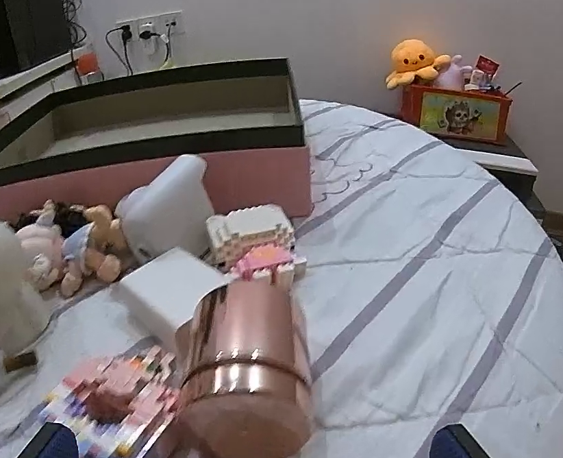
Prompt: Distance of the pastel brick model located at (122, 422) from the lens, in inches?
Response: 5 in

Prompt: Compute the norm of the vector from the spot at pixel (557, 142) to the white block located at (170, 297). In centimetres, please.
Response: 167 cm

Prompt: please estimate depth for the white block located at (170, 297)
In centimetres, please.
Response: 18 cm

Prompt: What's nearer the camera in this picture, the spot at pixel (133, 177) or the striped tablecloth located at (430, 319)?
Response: The striped tablecloth located at (430, 319)

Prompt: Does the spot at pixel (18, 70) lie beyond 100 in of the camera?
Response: No

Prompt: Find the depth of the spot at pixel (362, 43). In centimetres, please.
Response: 131 cm

